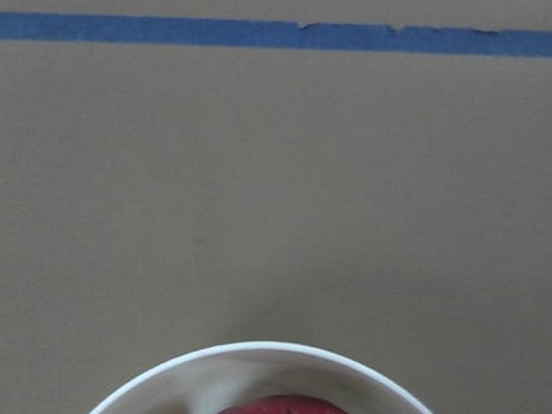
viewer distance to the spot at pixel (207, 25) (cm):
21
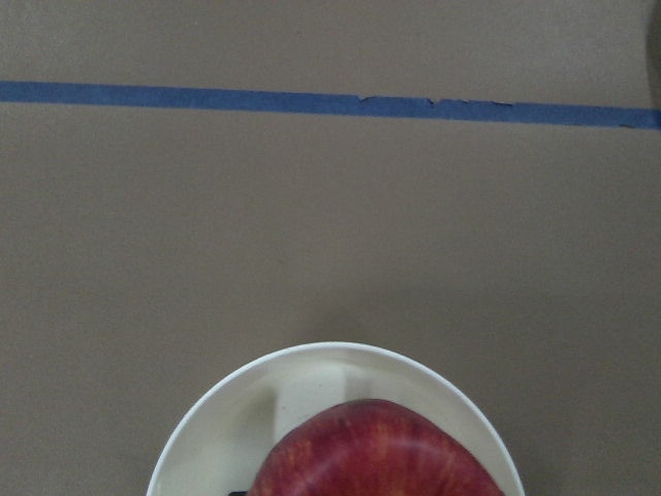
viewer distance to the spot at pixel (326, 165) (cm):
21
